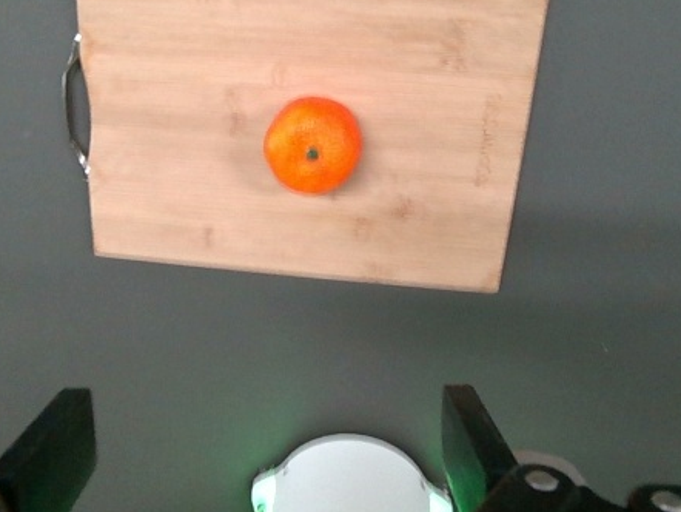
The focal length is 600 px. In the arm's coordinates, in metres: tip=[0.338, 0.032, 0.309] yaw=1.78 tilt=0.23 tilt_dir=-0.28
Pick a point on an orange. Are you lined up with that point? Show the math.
Orange: pixel (311, 147)
Spot straight below the gripper: (333, 183)
Offset right in the picture ≈ -0.013 m
Offset up in the picture ≈ 0.025 m
Picture right, in the arm's axes = (cos(yaw), sin(yaw)) = (cos(1.78), sin(1.78)) = (-0.208, 0.978)
Picture up, in the arm's axes = (-sin(yaw), cos(yaw)) = (-0.978, -0.208)
Move = offset right × picture right + offset up × picture up = -0.013 × (-0.208, 0.978) + 0.025 × (-0.978, -0.208) = (-0.022, -0.018) m
Target = tip + move = (0.338, 0.032) + (-0.022, -0.018) = (0.316, 0.014) m
Length of the move = √((-0.022)² + (-0.018)²) = 0.028 m
Lined up (within 0.02 m)? 0.028 ≥ 0.02, so no
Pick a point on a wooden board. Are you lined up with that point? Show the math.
Wooden board: pixel (202, 42)
Spot straight below the gripper: (333, 183)
Offset right in the picture ≈ -0.097 m
Offset up in the picture ≈ 0.091 m
Picture right, in the arm's axes = (cos(yaw), sin(yaw)) = (cos(1.78), sin(1.78)) = (-0.208, 0.978)
Picture up, in the arm's axes = (-sin(yaw), cos(yaw)) = (-0.978, -0.208)
Move = offset right × picture right + offset up × picture up = -0.097 × (-0.208, 0.978) + 0.091 × (-0.978, -0.208) = (-0.069, -0.114) m
Target = tip + move = (0.338, 0.032) + (-0.069, -0.114) = (0.269, -0.082) m
Length of the move = √((-0.069)² + (-0.114)²) = 0.133 m
Lined up (within 0.02 m)? 0.133 ≥ 0.02, so no
